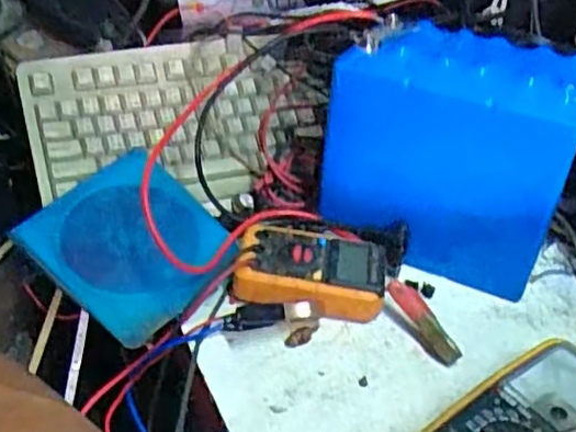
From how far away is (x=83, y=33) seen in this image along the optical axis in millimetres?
721

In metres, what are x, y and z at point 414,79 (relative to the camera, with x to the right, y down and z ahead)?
(0.092, -0.100, 0.511)

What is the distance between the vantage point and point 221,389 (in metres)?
0.471

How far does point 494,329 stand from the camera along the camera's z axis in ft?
1.759

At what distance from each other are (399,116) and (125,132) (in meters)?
0.251

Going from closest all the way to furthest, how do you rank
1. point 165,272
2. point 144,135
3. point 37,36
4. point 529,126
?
point 529,126, point 165,272, point 144,135, point 37,36

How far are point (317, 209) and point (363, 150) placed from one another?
0.232 feet

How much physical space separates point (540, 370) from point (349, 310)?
0.139 metres

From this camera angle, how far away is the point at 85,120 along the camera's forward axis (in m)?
0.625

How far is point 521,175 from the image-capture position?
0.522m

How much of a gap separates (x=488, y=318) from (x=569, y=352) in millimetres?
90

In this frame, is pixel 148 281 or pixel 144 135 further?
pixel 144 135

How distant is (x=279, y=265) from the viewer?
0.531 meters

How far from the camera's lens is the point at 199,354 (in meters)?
0.495

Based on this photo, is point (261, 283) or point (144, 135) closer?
point (261, 283)

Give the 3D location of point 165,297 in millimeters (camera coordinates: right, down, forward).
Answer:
(-92, 61, 522)

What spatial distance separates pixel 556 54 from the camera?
0.527 metres

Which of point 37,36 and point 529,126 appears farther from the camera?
point 37,36

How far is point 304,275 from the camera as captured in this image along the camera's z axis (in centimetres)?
52.6

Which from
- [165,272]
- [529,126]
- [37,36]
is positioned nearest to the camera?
[529,126]

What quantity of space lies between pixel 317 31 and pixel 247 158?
0.133 m

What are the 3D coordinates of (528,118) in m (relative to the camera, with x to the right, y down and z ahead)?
(0.166, -0.067, 0.487)

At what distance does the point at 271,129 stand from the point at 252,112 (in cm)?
2.5
